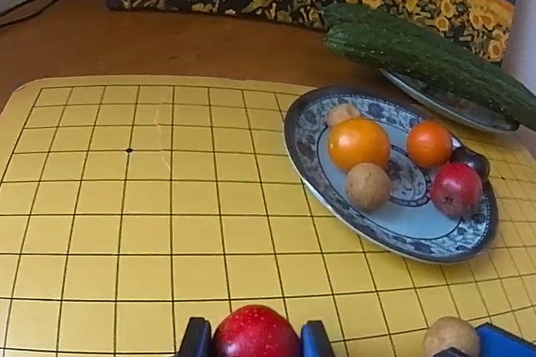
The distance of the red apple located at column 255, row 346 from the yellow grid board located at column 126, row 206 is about 10 cm.
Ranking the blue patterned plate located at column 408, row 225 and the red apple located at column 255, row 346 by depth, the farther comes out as the blue patterned plate.
